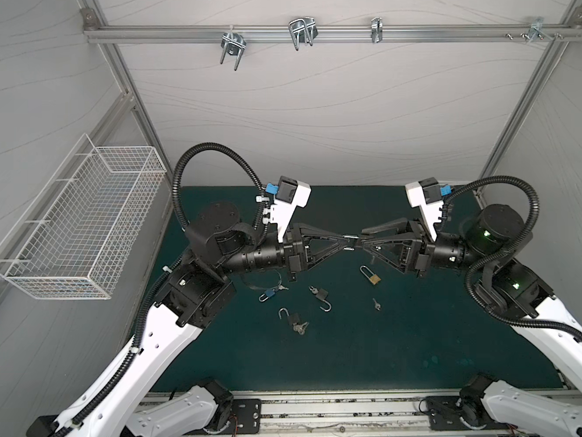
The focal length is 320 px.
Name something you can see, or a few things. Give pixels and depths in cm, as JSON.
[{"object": "black padlock open shackle", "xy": [322, 294], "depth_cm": 94.8}, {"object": "brass padlock", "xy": [373, 277], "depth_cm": 98.0}, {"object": "aluminium base rail", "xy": [237, 407], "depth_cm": 76.1}, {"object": "black padlock with keys", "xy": [294, 319], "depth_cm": 89.8}]
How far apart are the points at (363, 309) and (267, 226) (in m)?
0.547
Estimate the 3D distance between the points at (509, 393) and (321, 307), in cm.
48.0
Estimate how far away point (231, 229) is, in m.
0.415
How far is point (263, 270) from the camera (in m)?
0.487
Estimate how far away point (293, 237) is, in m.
0.484
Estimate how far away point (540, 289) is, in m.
0.474
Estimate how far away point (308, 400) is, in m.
0.783
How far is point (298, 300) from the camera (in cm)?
93.9
